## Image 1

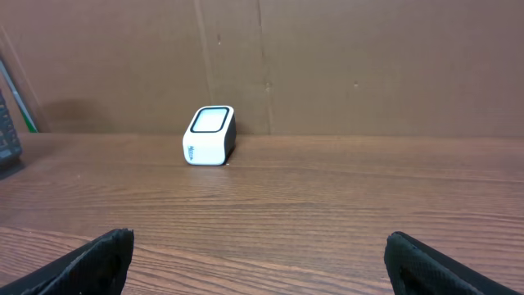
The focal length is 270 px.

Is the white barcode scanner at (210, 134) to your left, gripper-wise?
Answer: Yes
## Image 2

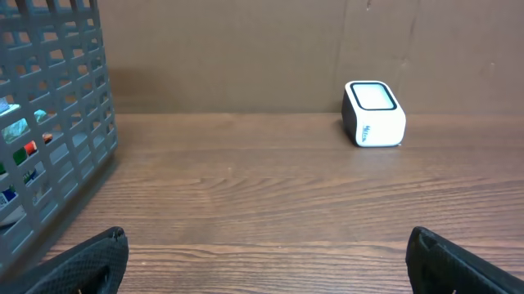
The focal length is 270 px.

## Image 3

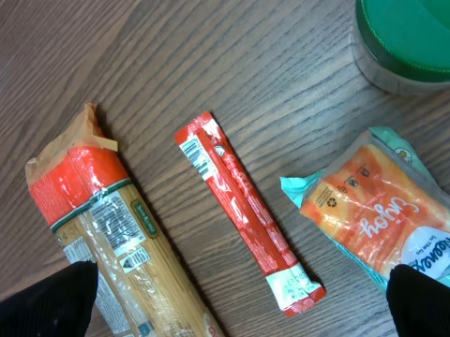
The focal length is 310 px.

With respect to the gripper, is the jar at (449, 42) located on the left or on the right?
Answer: Right
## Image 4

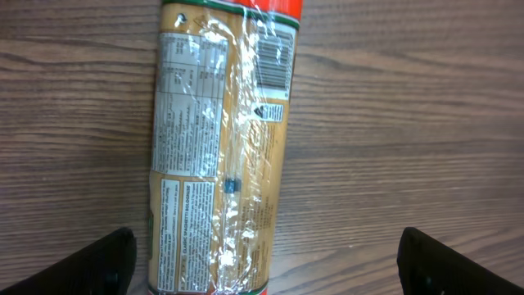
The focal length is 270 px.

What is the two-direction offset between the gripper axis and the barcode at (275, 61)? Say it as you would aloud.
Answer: Right by eight millimetres; up by forty-nine millimetres
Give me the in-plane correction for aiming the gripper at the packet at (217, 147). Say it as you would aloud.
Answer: Left by twenty-seven millimetres; up by two millimetres
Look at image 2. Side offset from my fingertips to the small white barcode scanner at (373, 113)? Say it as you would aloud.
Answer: Right by one hundred ninety-two millimetres
